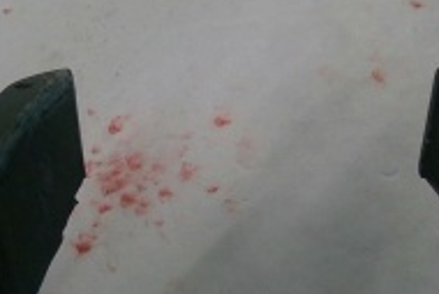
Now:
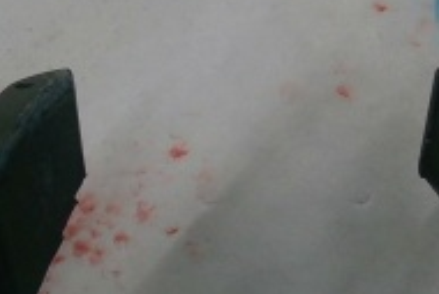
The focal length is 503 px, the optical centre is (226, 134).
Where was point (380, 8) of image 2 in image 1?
[415, 5]
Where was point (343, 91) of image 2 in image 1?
[377, 76]
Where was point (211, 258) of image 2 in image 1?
[247, 215]
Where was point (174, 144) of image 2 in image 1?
[218, 114]
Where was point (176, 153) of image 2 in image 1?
[220, 122]
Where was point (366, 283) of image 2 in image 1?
[390, 245]
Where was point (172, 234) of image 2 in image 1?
[212, 193]
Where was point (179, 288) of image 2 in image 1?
[216, 239]
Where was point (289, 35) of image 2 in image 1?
[330, 24]
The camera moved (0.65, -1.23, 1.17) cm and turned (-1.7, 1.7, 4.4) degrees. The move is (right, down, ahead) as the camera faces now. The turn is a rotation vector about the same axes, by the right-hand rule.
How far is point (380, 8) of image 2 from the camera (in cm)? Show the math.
In image 1: (415, 5)
Lens distortion: small
Without the rotation = (415, 5) rotated by (1.7, -1.7, -4.4) degrees = (389, -23)
Shift in y = -23 - 8 = -31 px
Pixels from centre = -23 - 134 = -157 px
Depth = (focal length × move down - pixels from centre × move ahead) / shift = (503 × (-1.23) - (-157) × 1.17) / (-31) = (-618.69 - (-183.69)) / (-31) = -435 / (-31) = 14.0 cm
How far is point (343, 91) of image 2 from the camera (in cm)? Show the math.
In image 1: (377, 76)
Lens distortion: small
Without the rotation = (377, 76) rotated by (1.7, -1.7, -4.4) degrees = (356, 51)
Shift in y = 51 - 91 = -40 px
Pixels from centre = 51 - 134 = -83 px
Depth = (focal length × move down - pixels from centre × move ahead) / shift = (503 × (-1.23) - (-83) × 1.17) / (-40) = (-618.69 - (-97.11)) / (-40) = -521.58 / (-40) = 13.0 cm
